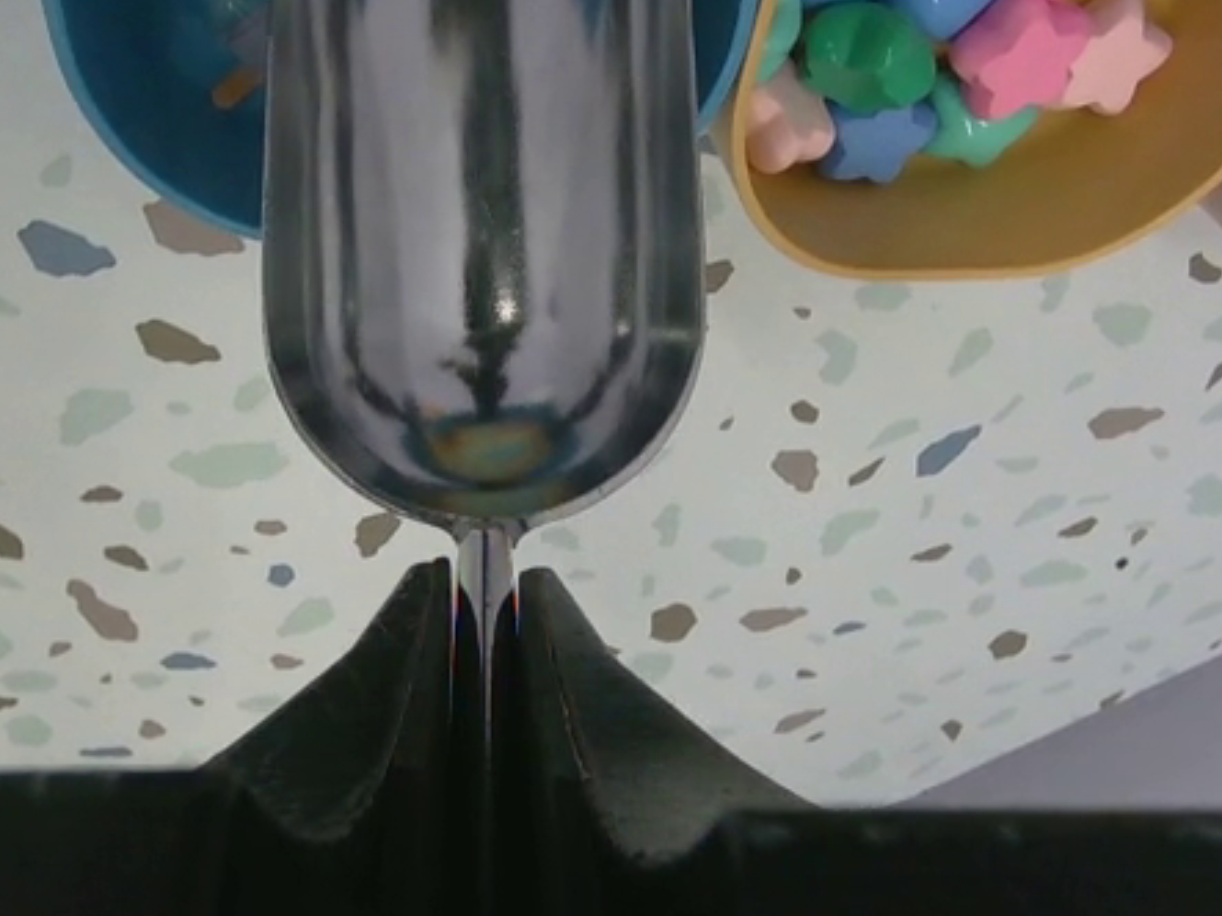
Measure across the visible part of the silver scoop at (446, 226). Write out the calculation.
Real size ≈ 4.9 cm
Edges: (266, 226), (699, 226)
Size in the image = 699 - 266 = 433 px
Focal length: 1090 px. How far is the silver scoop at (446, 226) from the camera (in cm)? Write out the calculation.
Depth = focal length · real size / size in the image = 1090 · 4.9 / 433 = 12.3 cm
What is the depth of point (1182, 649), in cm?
41.6
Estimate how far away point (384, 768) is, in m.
0.076
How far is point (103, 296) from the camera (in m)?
0.232
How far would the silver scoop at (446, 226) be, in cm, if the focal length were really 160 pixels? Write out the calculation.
Depth = focal length · real size / size in the image = 160 · 4.9 / 433 = 1.8 cm
